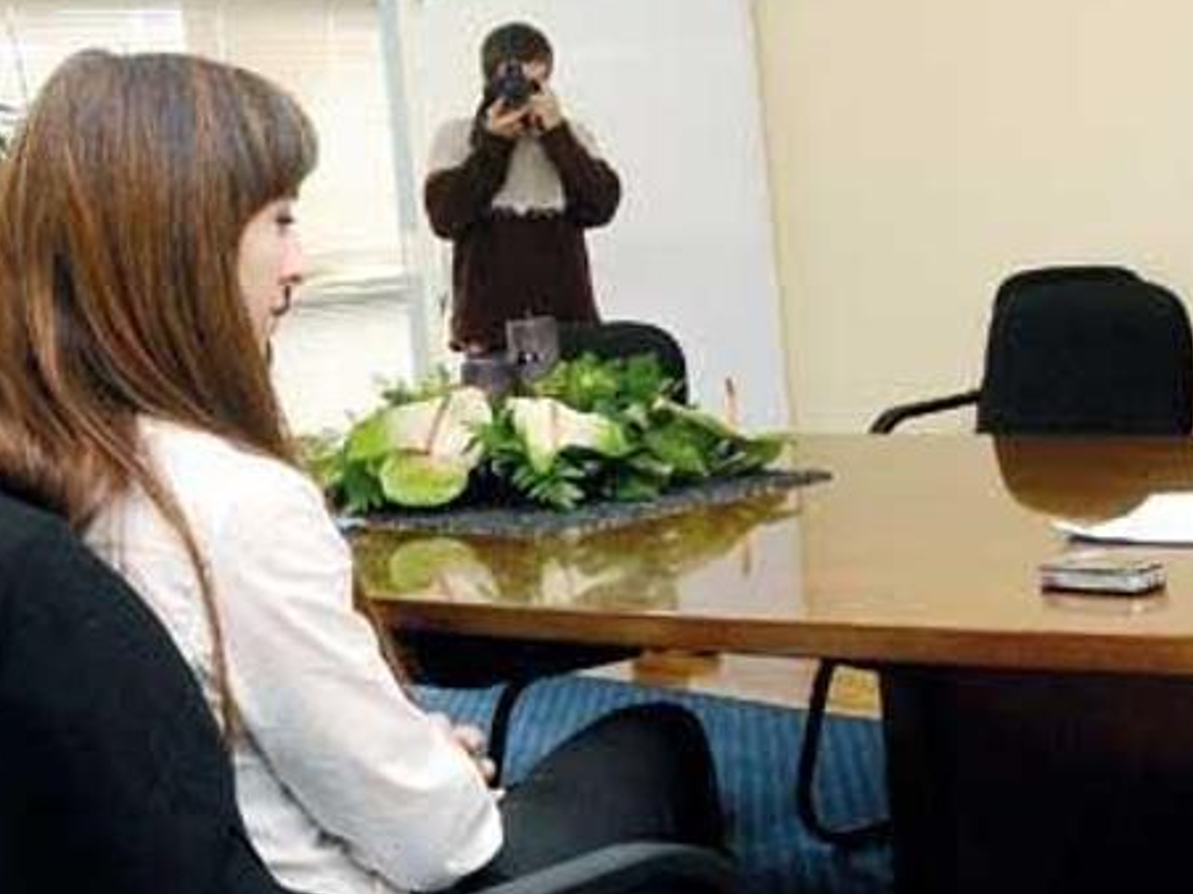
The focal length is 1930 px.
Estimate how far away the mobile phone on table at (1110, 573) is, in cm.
154.1
